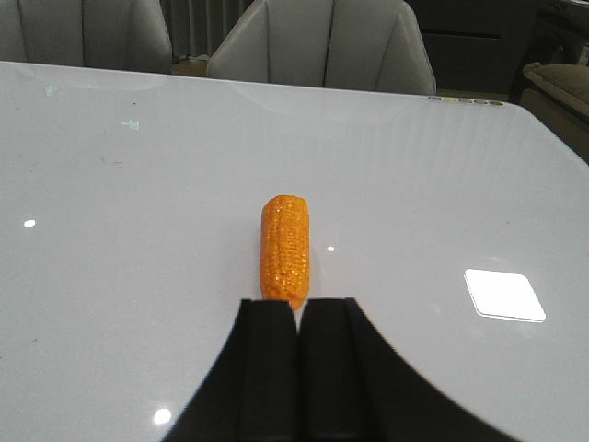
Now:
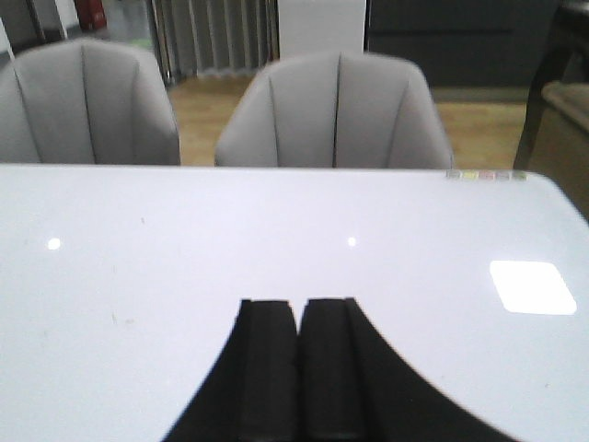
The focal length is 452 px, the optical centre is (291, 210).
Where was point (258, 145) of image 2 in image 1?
[250, 67]
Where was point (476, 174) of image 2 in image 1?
[456, 99]
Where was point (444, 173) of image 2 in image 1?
[427, 97]
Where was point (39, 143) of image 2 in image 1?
[31, 58]
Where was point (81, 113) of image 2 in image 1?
[76, 34]
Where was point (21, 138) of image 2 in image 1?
[14, 50]
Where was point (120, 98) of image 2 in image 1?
[116, 19]
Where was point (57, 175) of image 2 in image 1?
[50, 67]
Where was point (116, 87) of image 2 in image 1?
[114, 9]
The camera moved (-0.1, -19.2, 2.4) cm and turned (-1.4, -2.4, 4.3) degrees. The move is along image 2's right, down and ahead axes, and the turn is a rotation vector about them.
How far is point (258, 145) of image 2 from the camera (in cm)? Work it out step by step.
Match in image 1: (250, 67)
Lens distortion: small
Corrected for the turn = (250, 67) rotated by (1.4, 2.4, -4.3) degrees = (258, 58)
Shift in y = 58 - 145 = -87 px
Pixels from centre = 58 - 210 = -152 px
Depth = (focal length · move down - pixels from centre · move ahead) / shift = (452 · (-19.2) - (-152) · 2.4) / (-87) = (-8678.4 - (-364.8)) / (-87) = -8313.6 / (-87) = 95.6 cm
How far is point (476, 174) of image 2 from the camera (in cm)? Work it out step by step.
Match in image 1: (456, 99)
Lens distortion: small
Corrected for the turn = (456, 99) rotated by (1.4, 2.4, -4.3) degrees = (470, 72)
Shift in y = 72 - 174 = -102 px
Pixels from centre = 72 - 210 = -138 px
Depth = (focal length · move down - pixels from centre · move ahead) / shift = (452 · (-19.2) - (-138) · 2.4) / (-102) = (-8678.4 - (-331.2)) / (-102) = -8347.2 / (-102) = 81.8 cm
